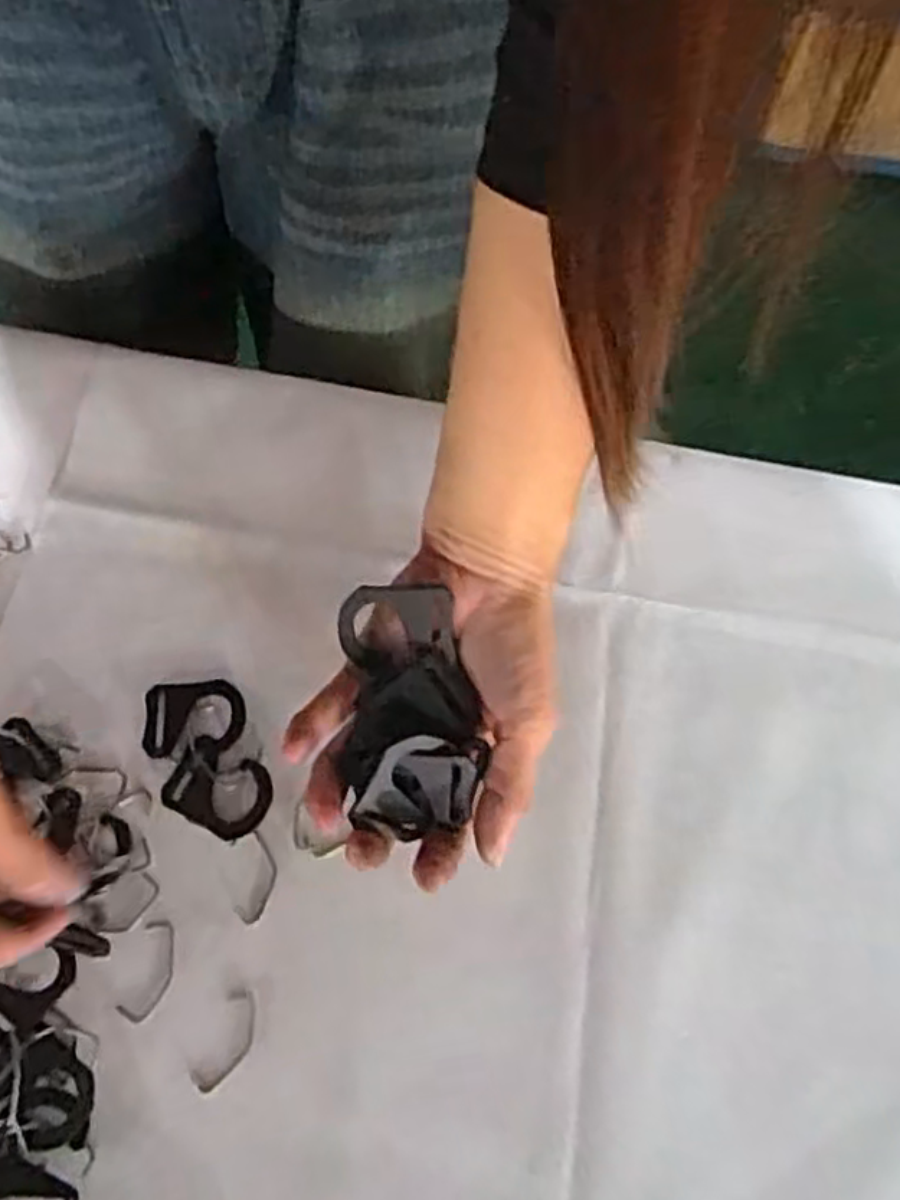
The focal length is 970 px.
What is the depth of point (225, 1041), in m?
0.38
